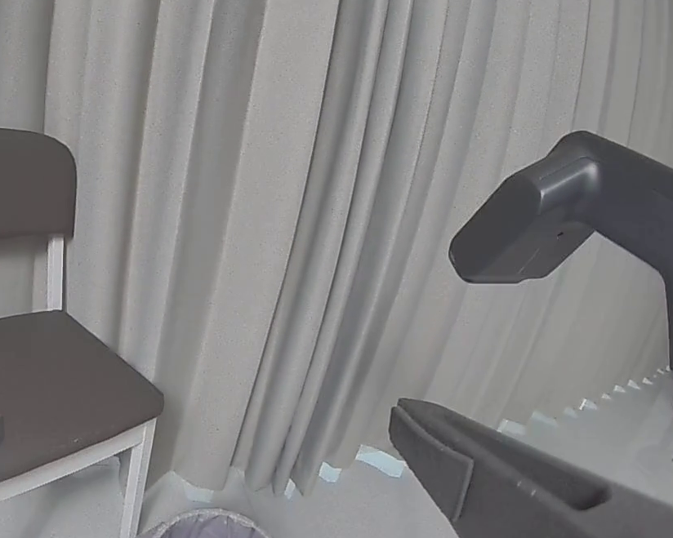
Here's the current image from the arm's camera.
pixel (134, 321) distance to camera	77.8 centimetres.
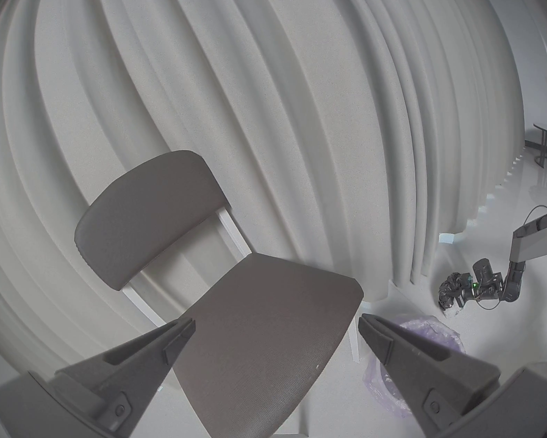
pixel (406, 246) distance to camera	54.6 centimetres.
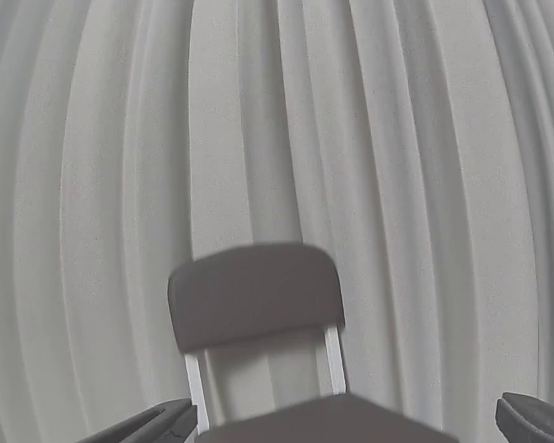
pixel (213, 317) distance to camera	65.6 centimetres.
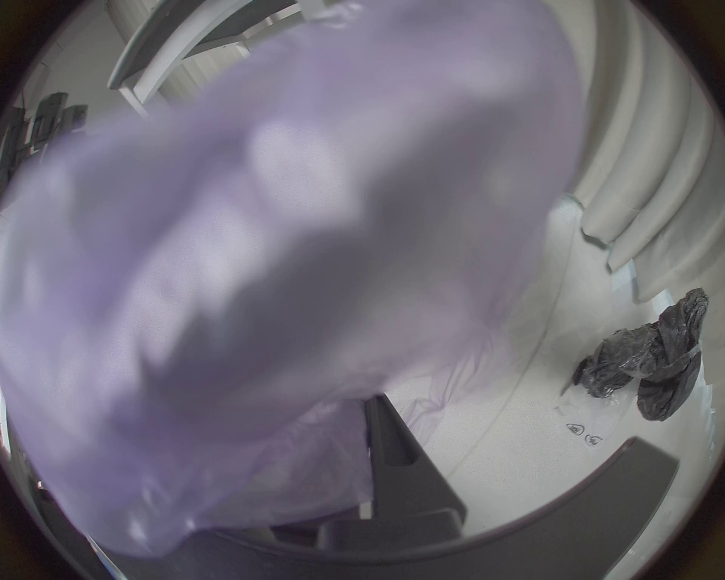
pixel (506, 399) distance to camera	14.5 centimetres.
